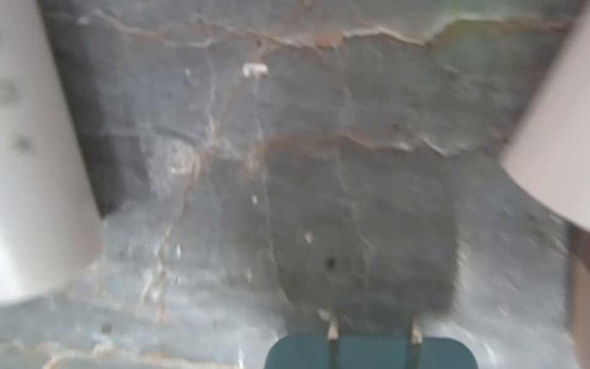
1. Roughly how much farther back than the point at (421, 246) is the point at (215, 353)?
Roughly 22 millimeters farther from the camera.
2. how far away is the point at (438, 212) from the camera in this shot
Estimated at 91 millimeters.
3. What's the as-the-crow-flies distance from the point at (215, 353) to the point at (190, 107)?
Just about 64 millimeters.
4. So how far away from us is the point at (459, 271) in this picture?
Close to 96 millimeters.
5. The point at (150, 166) — depth?
About 96 millimeters.
6. Please determine how far apart the point at (150, 166) and the point at (421, 246) are.
About 62 millimeters apart.
7. Camera distance of the point at (174, 4)?
Somewhere near 81 millimeters.
